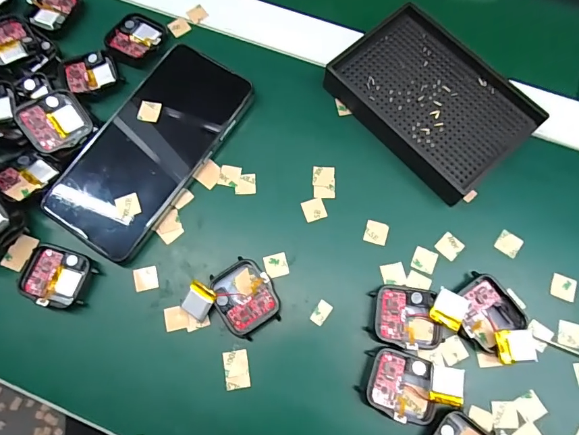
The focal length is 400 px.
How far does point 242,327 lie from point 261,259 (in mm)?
48

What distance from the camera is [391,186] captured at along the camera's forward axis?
11.56 inches

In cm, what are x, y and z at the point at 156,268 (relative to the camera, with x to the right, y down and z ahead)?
(-9.3, 3.6, 28.2)

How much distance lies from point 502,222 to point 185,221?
0.23m

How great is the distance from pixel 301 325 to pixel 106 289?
0.444 ft

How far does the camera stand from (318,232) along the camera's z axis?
0.29 m

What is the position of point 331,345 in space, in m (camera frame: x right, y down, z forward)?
(0.027, 0.084, 0.266)

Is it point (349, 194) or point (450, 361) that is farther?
point (349, 194)

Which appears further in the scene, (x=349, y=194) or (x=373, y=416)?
(x=349, y=194)

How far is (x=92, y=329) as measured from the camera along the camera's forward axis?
0.27 metres

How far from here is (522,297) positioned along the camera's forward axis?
27.0 cm

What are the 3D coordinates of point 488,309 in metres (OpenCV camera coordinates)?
(0.128, 0.059, 0.260)

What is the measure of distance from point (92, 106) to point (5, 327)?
0.17 m

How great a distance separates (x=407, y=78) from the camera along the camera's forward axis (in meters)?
0.30

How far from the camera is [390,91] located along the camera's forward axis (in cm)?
30.2

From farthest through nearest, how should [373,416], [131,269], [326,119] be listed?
1. [326,119]
2. [131,269]
3. [373,416]

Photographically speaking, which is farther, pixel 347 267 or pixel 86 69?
pixel 86 69

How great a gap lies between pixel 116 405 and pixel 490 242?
27.2 centimetres

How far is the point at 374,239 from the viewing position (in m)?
0.28

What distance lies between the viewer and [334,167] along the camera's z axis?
0.983 feet

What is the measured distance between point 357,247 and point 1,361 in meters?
0.25

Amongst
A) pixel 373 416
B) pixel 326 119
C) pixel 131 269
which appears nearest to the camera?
pixel 373 416

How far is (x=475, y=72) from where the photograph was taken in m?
0.30
